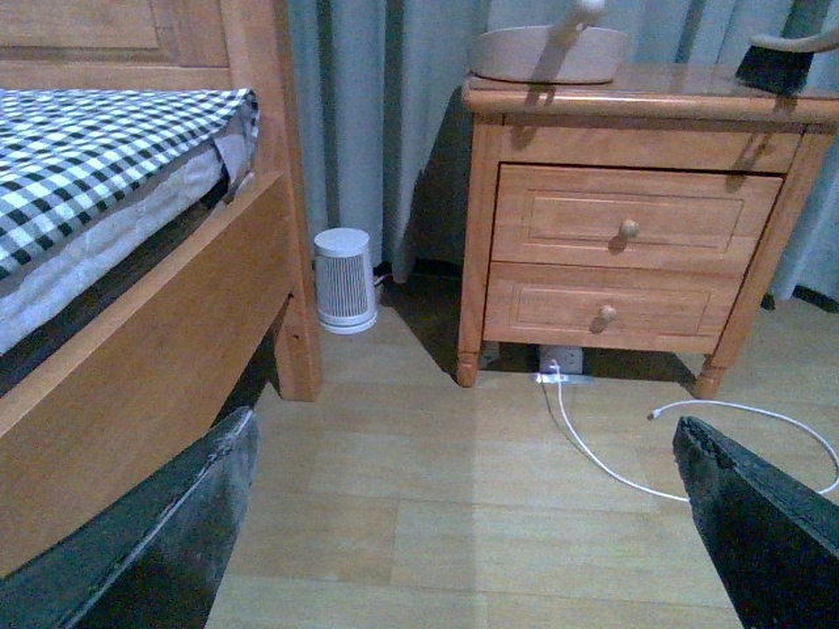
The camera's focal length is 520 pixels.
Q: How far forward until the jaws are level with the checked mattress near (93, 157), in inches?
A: Estimated 11.8in.
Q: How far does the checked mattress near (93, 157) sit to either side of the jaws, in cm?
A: Close to 23.9cm to the left.
